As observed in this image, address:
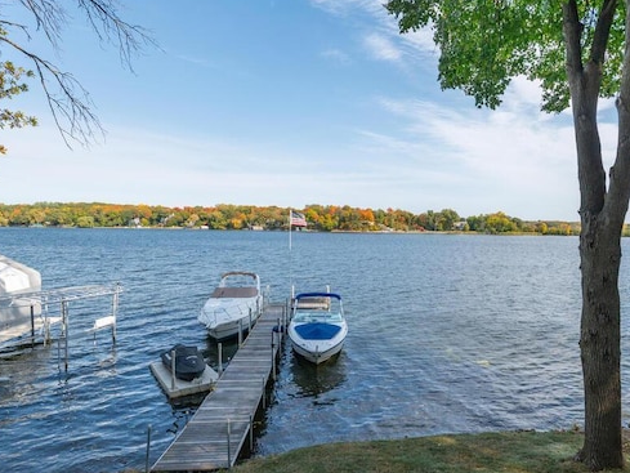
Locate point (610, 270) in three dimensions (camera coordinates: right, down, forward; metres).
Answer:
(4.58, 0.52, 6.55)

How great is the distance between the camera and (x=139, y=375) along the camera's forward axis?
2092 centimetres

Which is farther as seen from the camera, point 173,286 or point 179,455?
point 173,286

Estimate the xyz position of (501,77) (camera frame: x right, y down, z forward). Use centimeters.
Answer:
(432, -365, 1005)

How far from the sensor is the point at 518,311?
119 feet

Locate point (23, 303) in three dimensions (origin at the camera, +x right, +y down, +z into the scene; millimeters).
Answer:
(-17251, 4039, 28114)

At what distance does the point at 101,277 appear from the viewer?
53467 mm

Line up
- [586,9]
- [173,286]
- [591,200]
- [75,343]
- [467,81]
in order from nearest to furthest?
1. [591,200]
2. [586,9]
3. [467,81]
4. [75,343]
5. [173,286]

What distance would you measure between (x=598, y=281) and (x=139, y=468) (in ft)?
40.6

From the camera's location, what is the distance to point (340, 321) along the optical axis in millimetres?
23059

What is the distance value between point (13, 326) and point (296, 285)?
27.4m

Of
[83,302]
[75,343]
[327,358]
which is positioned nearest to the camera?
[327,358]

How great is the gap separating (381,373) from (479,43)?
15.8 meters

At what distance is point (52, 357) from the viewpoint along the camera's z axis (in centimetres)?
2392

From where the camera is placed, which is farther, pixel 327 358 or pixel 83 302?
pixel 83 302

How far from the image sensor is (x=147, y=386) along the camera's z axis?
19.6m

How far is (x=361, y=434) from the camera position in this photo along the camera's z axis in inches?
562

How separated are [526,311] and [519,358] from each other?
15.1 metres

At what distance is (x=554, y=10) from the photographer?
24.7 feet

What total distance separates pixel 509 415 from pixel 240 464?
32.7 feet

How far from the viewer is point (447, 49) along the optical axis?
9.22 metres

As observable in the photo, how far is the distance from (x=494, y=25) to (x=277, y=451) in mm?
12604

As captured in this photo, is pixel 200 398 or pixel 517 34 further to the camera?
pixel 200 398
